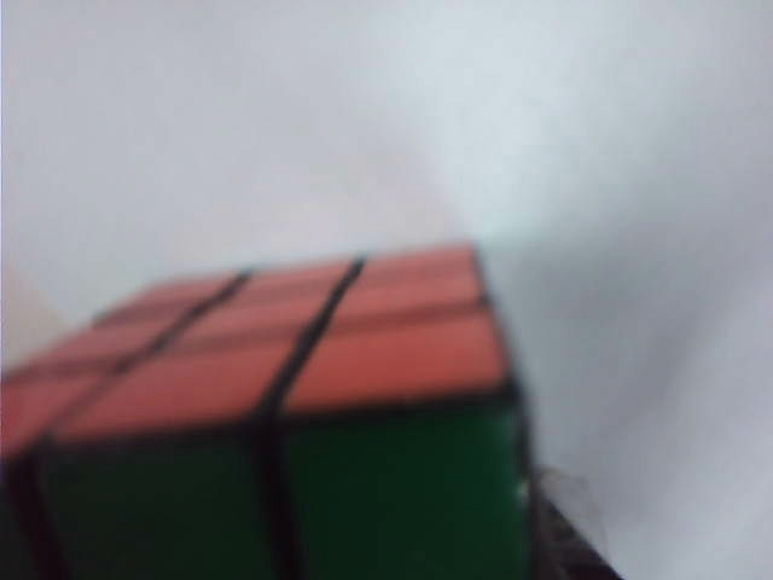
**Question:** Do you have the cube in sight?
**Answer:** Yes.

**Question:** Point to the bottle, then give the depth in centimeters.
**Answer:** I'd need a view that shows the bottle, and this one doesn't.

